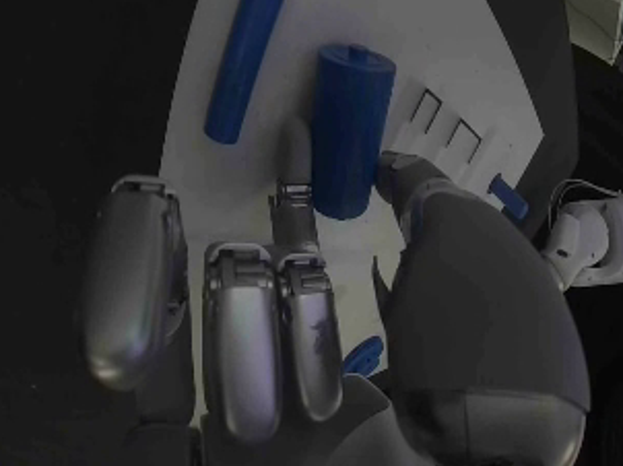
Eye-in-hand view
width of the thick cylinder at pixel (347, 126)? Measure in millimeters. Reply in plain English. That'd be about 30 millimeters.
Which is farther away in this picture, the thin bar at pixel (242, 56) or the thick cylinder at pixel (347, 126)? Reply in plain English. I'd go with the thick cylinder.
